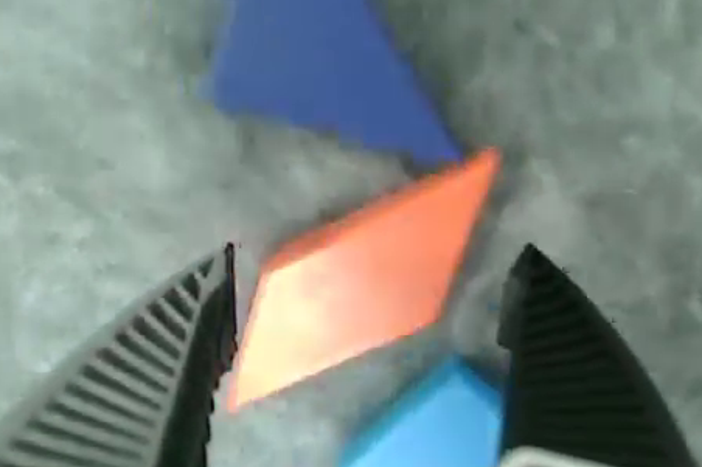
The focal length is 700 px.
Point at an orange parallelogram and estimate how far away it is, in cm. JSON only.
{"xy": [361, 276], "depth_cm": 13.2}
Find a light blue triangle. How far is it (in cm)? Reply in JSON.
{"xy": [430, 432], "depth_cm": 14.7}
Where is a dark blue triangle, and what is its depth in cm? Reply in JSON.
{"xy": [305, 34], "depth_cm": 12.1}
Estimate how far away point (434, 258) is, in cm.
13.1
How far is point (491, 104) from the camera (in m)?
0.133
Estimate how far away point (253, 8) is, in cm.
12.1
